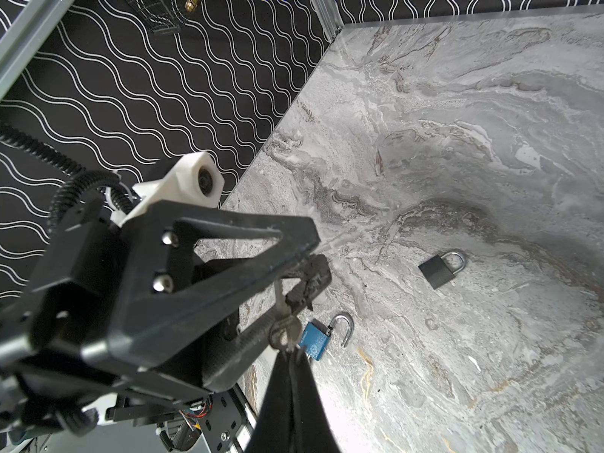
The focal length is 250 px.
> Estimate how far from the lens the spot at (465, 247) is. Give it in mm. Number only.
328
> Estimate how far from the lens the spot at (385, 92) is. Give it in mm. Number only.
484
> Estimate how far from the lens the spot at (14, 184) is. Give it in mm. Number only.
384
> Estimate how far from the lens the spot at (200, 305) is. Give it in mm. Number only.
93
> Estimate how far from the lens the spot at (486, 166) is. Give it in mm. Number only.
351
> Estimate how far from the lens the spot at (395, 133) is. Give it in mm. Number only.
440
